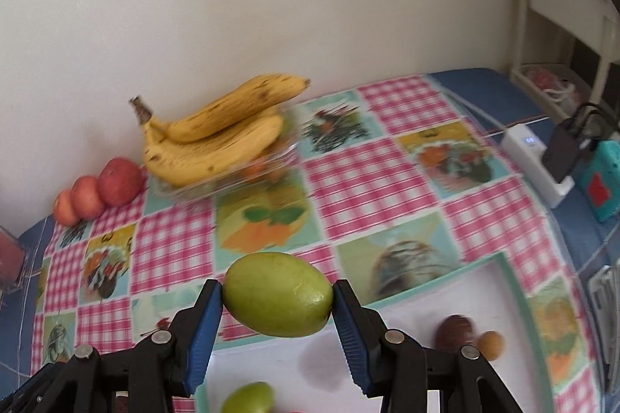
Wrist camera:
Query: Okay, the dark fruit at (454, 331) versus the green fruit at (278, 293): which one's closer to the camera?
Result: green fruit
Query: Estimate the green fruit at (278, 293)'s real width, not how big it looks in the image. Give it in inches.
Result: 1.9
